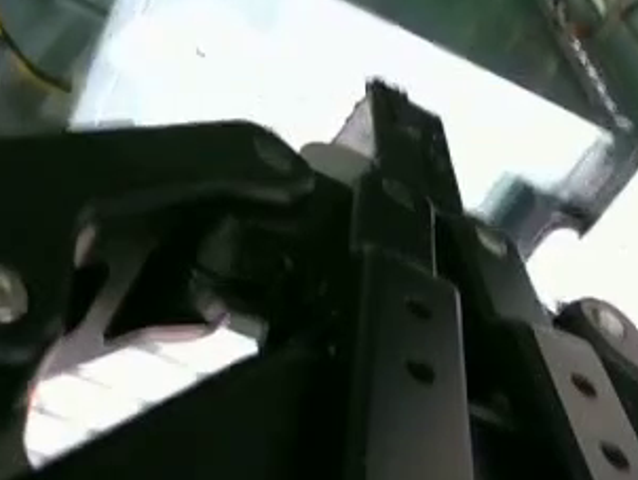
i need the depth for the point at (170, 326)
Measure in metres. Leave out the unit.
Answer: 0.110
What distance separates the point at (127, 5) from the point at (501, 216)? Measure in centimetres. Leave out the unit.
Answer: 11.7
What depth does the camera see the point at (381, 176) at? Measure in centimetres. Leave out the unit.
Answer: 13.1
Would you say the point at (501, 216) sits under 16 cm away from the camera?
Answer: No
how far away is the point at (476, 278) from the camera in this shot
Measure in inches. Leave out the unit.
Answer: 4.6
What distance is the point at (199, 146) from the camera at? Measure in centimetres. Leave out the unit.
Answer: 11.2
